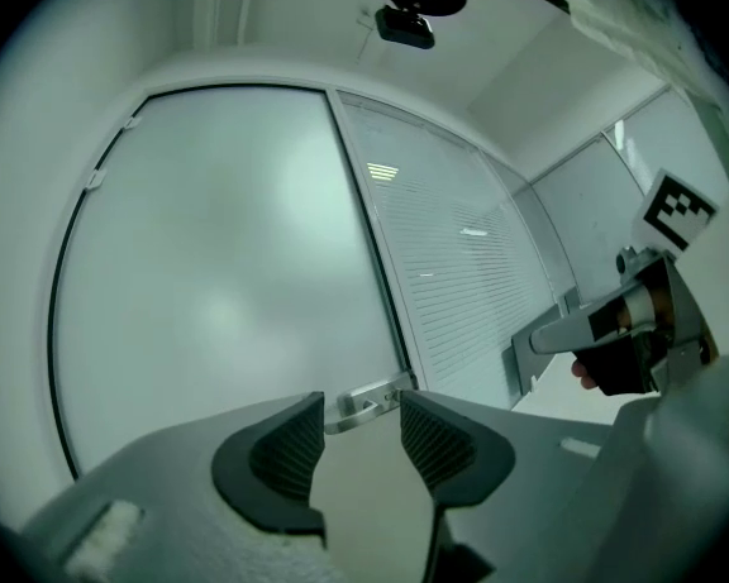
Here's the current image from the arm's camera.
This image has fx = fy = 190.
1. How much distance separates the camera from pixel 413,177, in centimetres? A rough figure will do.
approx. 68 cm
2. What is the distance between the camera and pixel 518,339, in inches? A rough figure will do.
approx. 23 in
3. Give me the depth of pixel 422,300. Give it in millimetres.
approx. 506 mm
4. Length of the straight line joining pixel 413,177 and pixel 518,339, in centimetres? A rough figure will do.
approx. 73 cm
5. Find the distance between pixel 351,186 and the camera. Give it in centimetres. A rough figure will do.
approx. 54 cm
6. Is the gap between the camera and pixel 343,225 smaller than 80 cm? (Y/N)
Y
